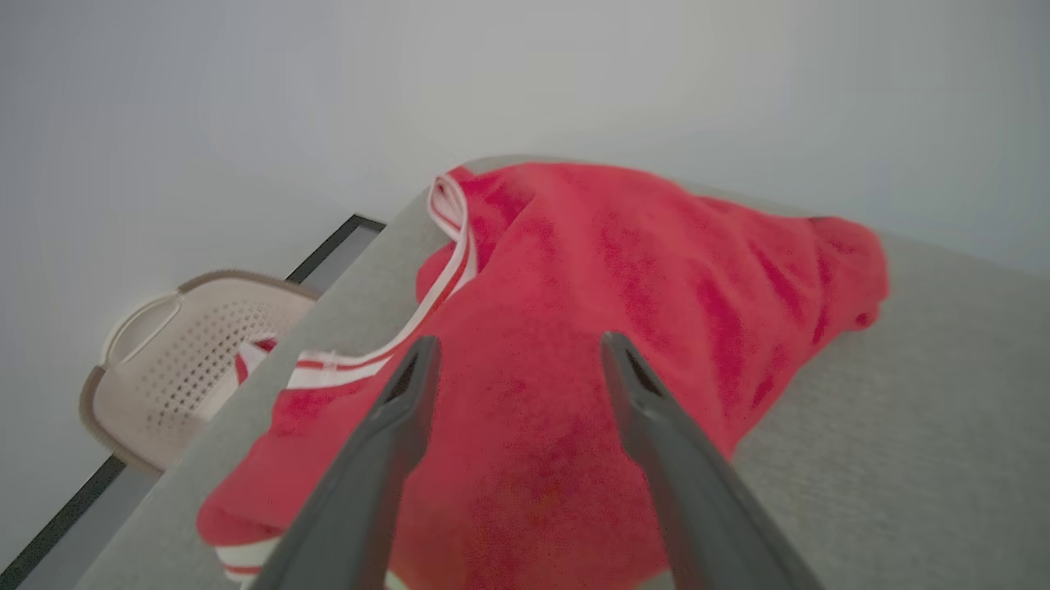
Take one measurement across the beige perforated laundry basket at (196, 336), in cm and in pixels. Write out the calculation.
Actual size ≈ 26.0 cm
Edges: (103, 443), (252, 273)
Size in the image = √((252 - 103)² + (443 - 273)²) = 226 px
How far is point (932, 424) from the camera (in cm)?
17.1
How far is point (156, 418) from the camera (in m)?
0.50
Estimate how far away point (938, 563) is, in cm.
13.5
